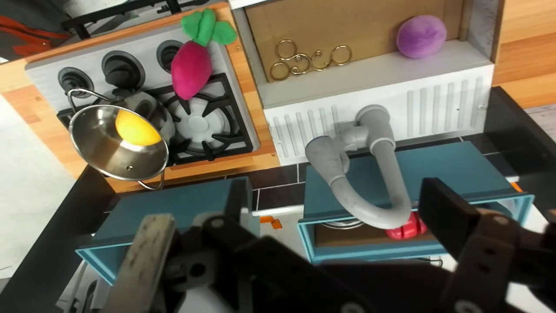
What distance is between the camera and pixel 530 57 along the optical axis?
0.415 metres

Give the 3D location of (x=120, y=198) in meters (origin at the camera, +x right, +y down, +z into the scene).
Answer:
(-0.299, 0.077, 0.602)

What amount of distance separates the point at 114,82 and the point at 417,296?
49.7cm

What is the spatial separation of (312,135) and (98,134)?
0.325 metres

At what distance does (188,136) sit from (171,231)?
17.26 inches

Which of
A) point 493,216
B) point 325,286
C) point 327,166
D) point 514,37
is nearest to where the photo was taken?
point 325,286

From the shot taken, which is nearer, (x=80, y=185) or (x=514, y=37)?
(x=514, y=37)

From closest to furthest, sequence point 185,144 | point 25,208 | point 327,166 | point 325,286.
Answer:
point 325,286
point 327,166
point 185,144
point 25,208

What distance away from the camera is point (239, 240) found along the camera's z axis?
0.105 meters

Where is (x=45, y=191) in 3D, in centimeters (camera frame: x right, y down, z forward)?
(-59.0, 8.7, 81.0)

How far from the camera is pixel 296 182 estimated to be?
0.520 m

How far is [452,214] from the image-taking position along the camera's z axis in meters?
0.133

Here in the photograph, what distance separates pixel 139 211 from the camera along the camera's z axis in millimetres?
512

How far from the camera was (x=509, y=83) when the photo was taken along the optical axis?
438mm

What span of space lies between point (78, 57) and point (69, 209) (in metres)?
0.240

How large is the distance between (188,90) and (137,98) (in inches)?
3.43

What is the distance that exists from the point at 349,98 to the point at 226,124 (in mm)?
195

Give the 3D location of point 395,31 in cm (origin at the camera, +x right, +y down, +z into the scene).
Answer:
(18.1, -19.4, 49.0)

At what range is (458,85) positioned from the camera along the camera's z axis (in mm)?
444

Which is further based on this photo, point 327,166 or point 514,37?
point 514,37

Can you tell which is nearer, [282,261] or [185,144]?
[282,261]

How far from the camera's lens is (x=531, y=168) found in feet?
1.258

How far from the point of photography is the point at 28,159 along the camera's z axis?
750 mm
